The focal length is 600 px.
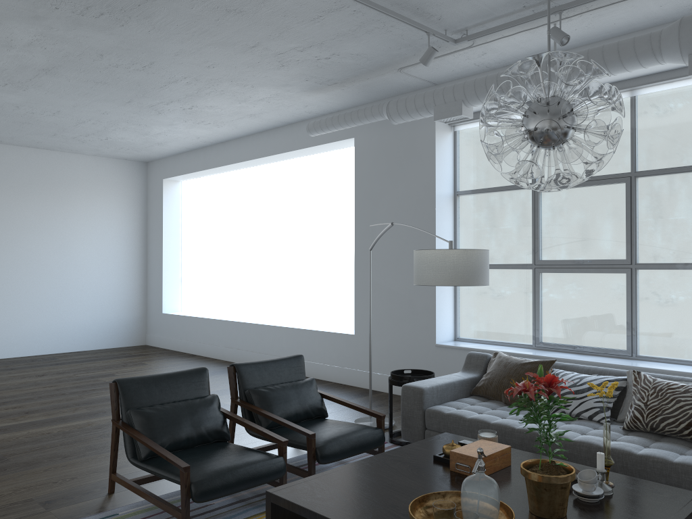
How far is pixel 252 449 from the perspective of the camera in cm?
350

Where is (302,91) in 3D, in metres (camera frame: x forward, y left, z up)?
(6.33, 0.46, 1.77)

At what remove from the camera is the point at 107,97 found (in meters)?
6.55

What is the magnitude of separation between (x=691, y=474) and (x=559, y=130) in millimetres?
1941

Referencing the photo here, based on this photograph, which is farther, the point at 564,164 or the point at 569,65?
the point at 564,164

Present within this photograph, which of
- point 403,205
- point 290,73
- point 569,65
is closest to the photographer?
point 569,65

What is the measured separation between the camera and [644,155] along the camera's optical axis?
17.9m

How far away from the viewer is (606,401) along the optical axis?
3.80 meters

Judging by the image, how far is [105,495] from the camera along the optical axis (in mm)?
3600

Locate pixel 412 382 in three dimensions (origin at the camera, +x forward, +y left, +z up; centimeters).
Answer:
(432, -48, -89)

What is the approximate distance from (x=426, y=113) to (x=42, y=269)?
274 inches

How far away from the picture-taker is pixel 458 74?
5.77 metres

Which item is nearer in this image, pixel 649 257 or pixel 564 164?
pixel 564 164

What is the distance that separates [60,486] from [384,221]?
13.3 ft

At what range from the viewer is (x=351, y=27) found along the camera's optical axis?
4.64m

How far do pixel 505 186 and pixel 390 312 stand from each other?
1799 millimetres

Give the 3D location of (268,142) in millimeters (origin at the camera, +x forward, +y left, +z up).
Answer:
(8110, 1047, 1578)

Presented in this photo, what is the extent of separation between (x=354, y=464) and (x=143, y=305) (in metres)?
8.44

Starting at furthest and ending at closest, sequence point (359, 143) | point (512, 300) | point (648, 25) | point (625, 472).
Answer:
point (512, 300) → point (359, 143) → point (648, 25) → point (625, 472)

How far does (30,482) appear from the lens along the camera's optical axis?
3.82m

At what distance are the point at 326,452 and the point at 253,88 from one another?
13.2ft

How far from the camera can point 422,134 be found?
20.4ft

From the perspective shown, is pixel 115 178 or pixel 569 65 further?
pixel 115 178
